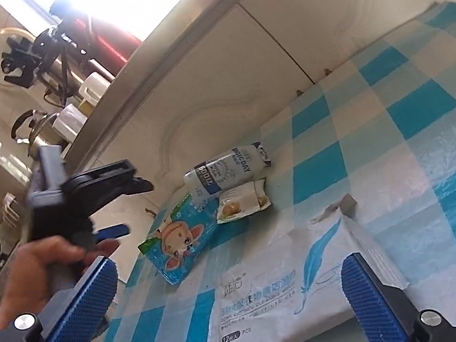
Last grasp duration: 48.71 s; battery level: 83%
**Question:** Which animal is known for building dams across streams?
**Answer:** The beaver

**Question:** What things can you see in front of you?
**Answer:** I can see a large white packet, a blue bag with a cartoon face, a small wrapper, a white bottle or tube, a checked cloth, and a hand holding a dark device.

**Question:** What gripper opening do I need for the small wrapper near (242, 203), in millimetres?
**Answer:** Maybe 48 mm.

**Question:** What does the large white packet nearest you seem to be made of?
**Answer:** Soft plastic film

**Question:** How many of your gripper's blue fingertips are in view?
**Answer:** Two of my blue fingertips are in view.

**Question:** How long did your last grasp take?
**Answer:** 48.71 s

